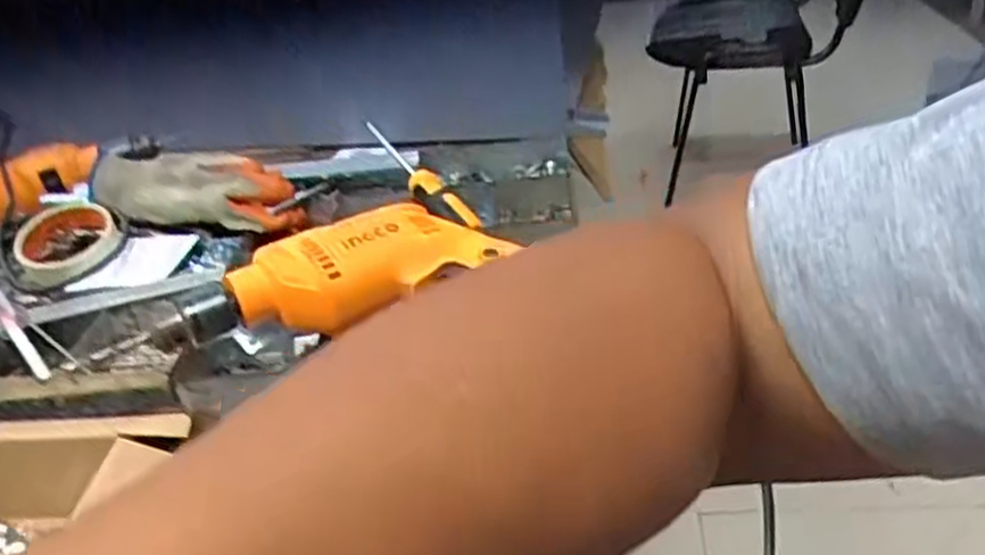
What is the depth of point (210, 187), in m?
0.784
